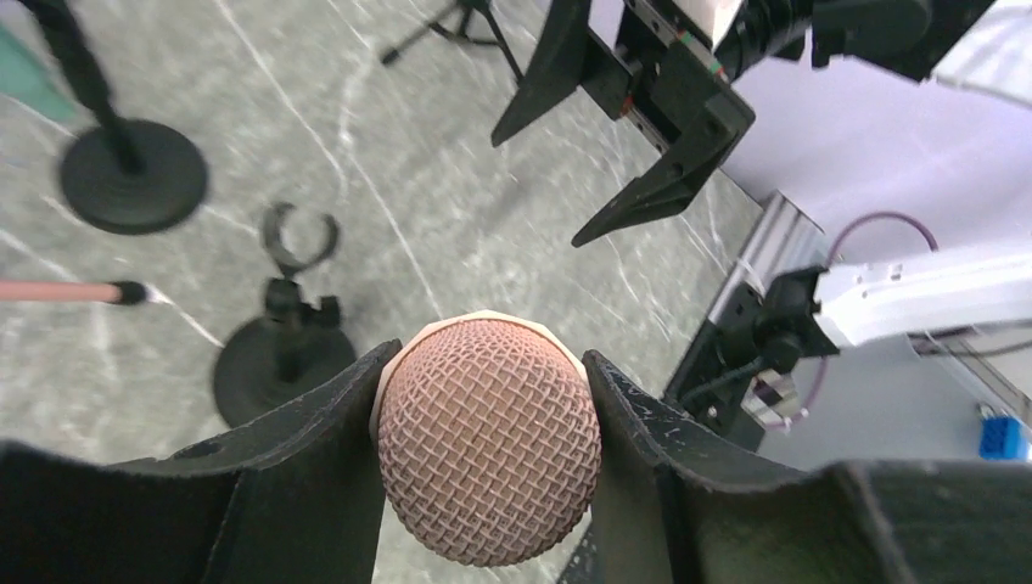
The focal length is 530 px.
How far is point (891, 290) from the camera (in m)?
0.429
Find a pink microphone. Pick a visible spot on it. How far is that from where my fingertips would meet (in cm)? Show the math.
Where the fingertips would meet: pixel (493, 357), depth ≈ 14.9 cm
Pink microphone: pixel (484, 422), depth ≈ 9.9 cm
Ahead = object depth - fingertip depth = 9.9 - 14.9 = -5.0 cm
Right of the fingertips ≈ 0.0 cm
Down from the fingertips ≈ 0.7 cm
Total distance = √(ahead² + right² + down²) = √((-5.0)² + 0.0² + 0.7²) = 5.0 cm
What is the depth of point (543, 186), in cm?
61.7
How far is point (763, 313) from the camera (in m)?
0.522
